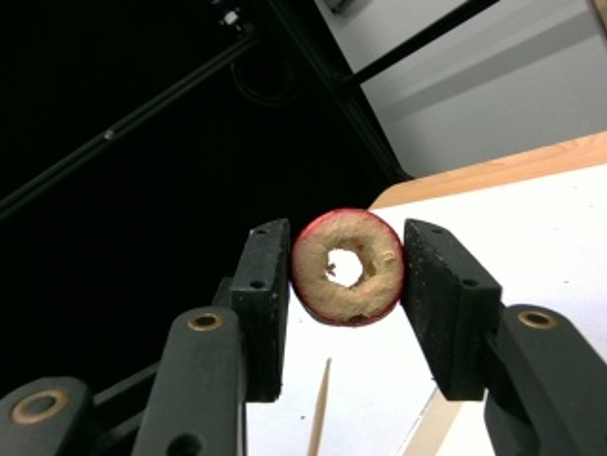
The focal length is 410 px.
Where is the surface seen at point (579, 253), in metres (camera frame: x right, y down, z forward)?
(0.189, 0.018, 0.276)

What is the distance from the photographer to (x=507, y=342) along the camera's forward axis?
2.45 inches

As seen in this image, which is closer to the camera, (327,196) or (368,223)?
(368,223)

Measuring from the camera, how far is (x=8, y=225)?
3.161ft

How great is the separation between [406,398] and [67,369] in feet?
3.356

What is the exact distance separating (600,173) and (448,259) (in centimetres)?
33.4

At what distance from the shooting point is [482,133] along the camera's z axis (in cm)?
151.3

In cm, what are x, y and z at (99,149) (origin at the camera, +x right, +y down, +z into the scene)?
(-51.3, -19.9, 104.8)

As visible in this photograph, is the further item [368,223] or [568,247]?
[568,247]

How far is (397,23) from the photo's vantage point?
136.6cm

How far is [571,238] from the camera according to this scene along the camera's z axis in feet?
0.956

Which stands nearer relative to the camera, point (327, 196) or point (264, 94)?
point (264, 94)

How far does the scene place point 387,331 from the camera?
0.344 meters

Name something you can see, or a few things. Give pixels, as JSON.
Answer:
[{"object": "cored red fruit ring", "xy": [348, 266]}]

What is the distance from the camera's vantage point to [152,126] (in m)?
1.127

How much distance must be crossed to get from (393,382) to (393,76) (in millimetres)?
1535

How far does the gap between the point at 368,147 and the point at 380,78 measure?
44.1cm

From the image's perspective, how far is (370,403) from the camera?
0.292 metres
